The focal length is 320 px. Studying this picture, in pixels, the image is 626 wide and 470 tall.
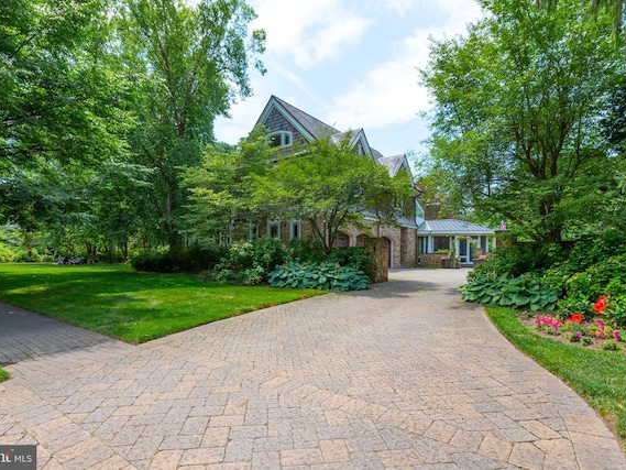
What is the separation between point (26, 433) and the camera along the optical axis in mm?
2530

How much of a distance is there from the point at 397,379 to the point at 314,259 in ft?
28.0

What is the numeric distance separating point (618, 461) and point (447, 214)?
351 inches

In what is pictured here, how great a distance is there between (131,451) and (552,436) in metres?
3.22

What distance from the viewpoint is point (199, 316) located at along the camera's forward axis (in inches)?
255

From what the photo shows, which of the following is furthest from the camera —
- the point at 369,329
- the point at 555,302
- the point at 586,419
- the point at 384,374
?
the point at 555,302

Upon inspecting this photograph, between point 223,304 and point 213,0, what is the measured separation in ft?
56.8

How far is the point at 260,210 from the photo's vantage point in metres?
12.6

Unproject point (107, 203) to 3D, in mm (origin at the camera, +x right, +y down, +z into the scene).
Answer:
(-9162, -1424, 14111)

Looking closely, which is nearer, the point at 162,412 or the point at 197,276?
the point at 162,412

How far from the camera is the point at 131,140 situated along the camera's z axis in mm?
15135

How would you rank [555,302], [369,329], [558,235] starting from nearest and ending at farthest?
[369,329]
[555,302]
[558,235]

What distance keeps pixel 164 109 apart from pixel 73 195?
32.0ft

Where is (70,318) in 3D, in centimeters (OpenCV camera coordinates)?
(-484, 167, 634)

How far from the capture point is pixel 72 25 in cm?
744

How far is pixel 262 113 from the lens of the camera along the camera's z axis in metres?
19.3

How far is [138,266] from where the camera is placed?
17.8 meters

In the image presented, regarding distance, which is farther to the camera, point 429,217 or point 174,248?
point 429,217

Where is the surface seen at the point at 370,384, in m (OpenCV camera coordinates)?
(0.62, 1.62, 3.44)

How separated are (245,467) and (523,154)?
1029 centimetres

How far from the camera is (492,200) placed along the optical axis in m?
8.87

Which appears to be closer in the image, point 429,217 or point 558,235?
point 558,235

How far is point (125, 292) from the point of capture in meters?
9.72
